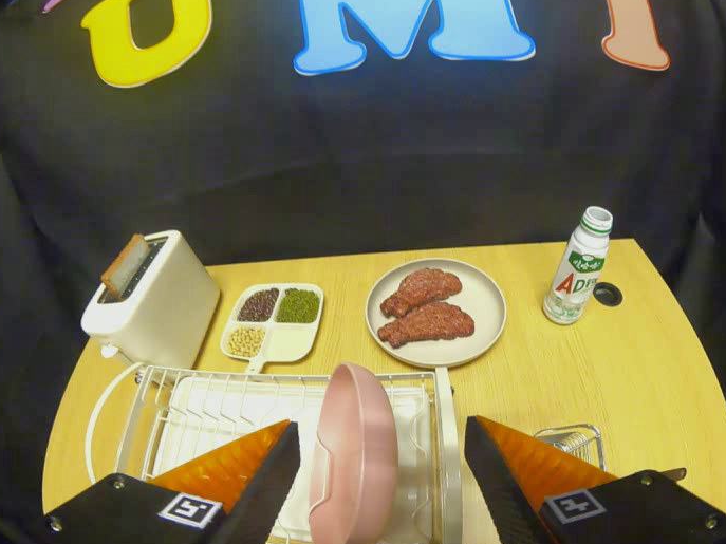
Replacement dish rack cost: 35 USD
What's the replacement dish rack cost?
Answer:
35 USD
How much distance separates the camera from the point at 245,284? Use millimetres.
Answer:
About 626 millimetres.
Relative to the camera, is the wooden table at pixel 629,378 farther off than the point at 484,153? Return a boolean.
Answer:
False
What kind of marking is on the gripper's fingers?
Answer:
Black-and-white square fiducial tags
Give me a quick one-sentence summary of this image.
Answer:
A gripper's two jaws reach over a light wood table holding a toaster, a dish rack with a pink dish, a divided tray of beans, a plate of fried-looking meat and a white bottle, with a black cloth behind.
